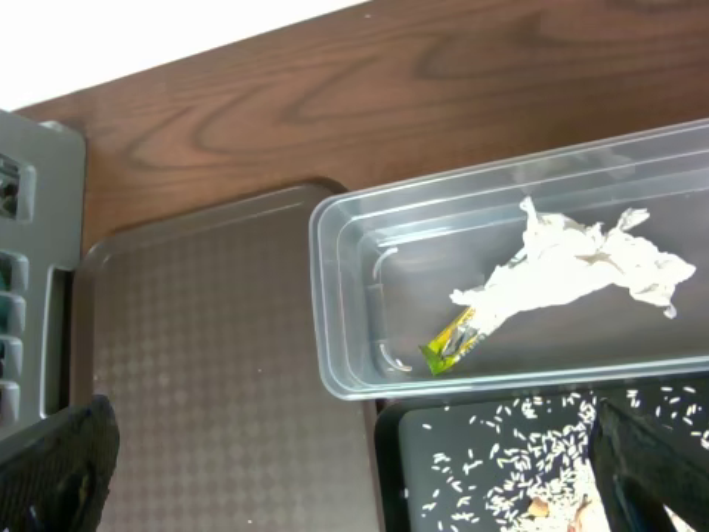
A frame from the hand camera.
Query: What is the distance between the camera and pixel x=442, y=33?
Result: Roughly 17.3 inches
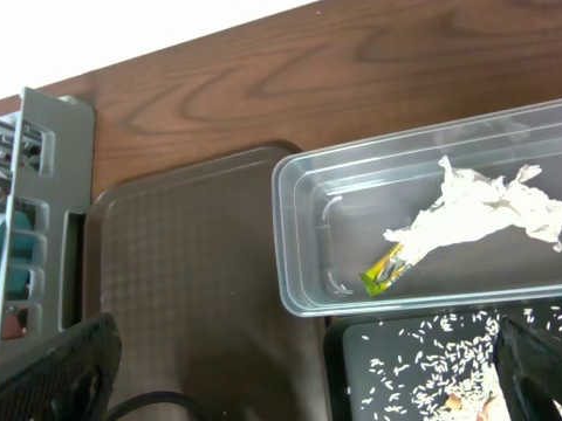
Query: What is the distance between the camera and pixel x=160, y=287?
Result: Roughly 18.1 inches
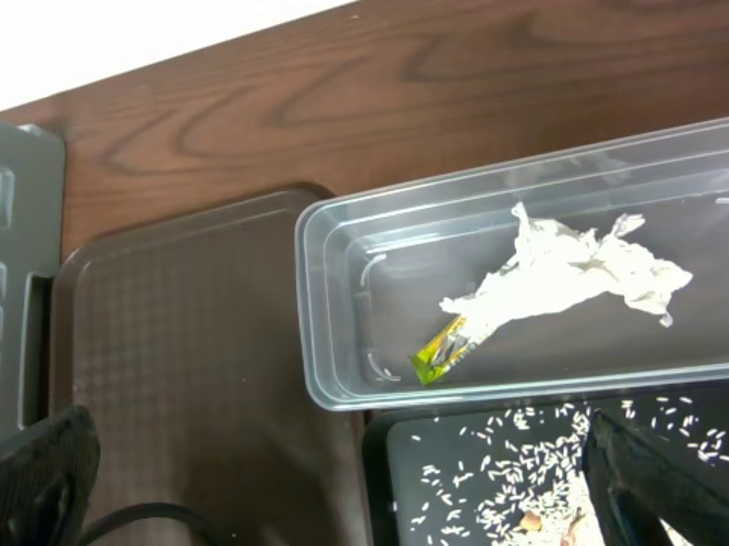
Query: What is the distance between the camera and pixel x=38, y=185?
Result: Roughly 19.1 inches
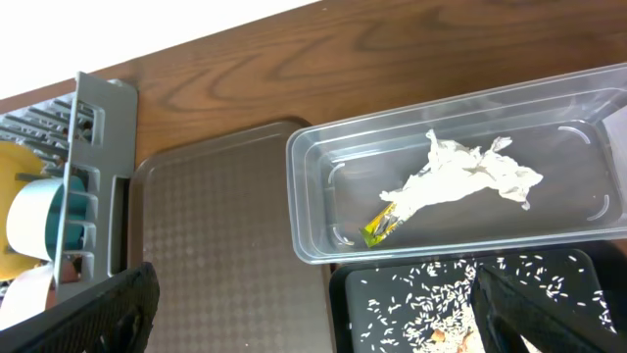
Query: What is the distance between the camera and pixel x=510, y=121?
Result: Roughly 13.5 inches
